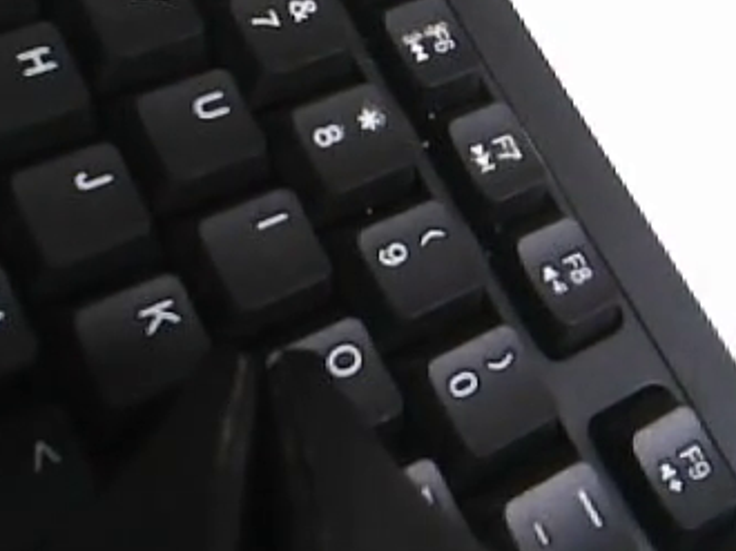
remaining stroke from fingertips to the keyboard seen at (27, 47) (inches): 1.6
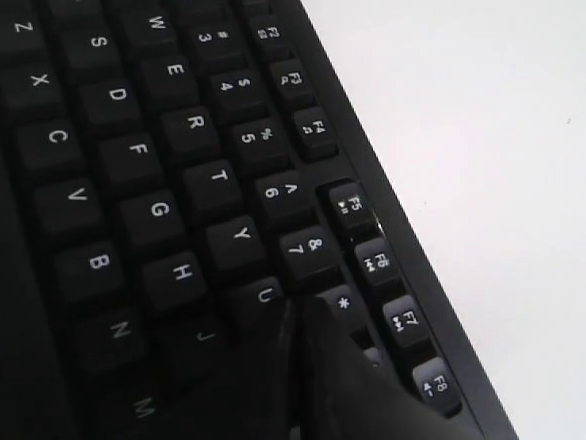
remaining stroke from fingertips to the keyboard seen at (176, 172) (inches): 1.6
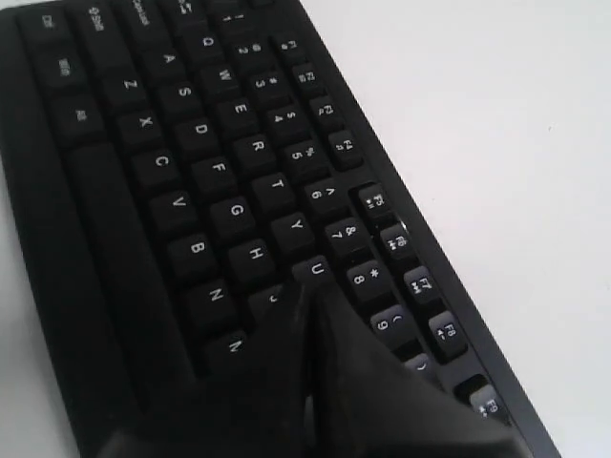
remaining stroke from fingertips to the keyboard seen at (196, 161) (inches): 3.2
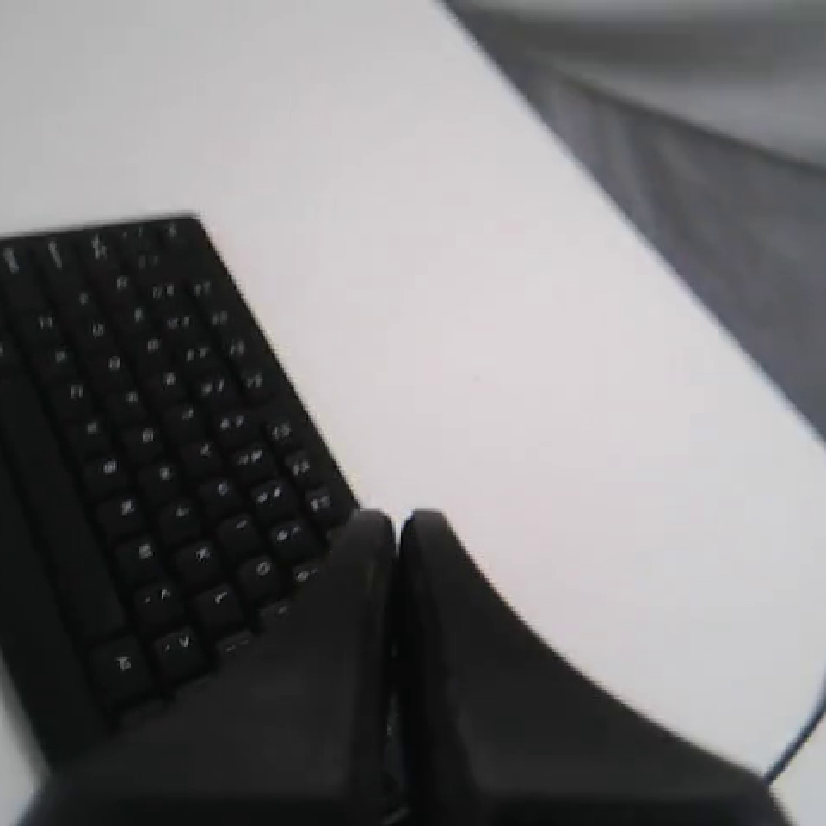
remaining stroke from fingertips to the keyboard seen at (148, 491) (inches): 7.9
